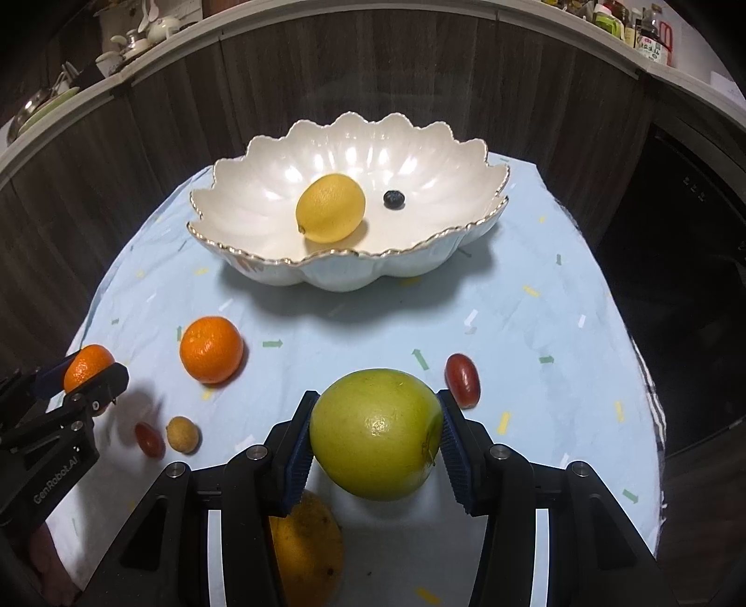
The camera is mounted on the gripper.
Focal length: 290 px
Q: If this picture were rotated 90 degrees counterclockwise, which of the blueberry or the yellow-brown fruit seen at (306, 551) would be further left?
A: The blueberry.
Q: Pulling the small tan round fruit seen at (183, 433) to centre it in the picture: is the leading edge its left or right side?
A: Right.
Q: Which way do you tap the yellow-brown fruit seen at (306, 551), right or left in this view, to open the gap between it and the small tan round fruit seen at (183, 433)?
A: Right.
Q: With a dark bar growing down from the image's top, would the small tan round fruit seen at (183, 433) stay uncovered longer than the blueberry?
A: Yes.
